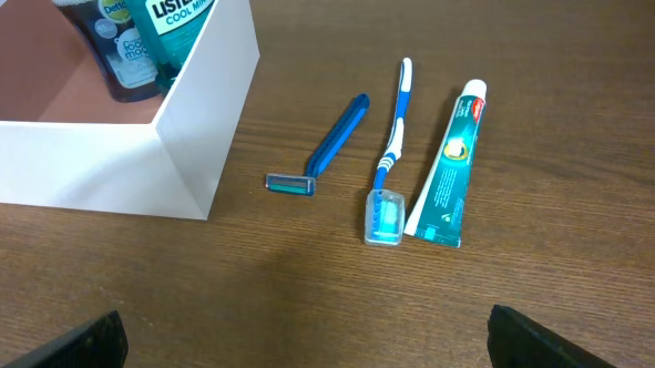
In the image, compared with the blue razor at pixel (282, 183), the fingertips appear lower.
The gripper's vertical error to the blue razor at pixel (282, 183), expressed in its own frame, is 0.027m down.
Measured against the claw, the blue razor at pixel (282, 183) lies left.
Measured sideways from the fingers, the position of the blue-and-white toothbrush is 0.056m right.
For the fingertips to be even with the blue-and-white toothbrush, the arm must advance 0.137m.
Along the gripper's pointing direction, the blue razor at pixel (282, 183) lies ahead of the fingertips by 0.170m.
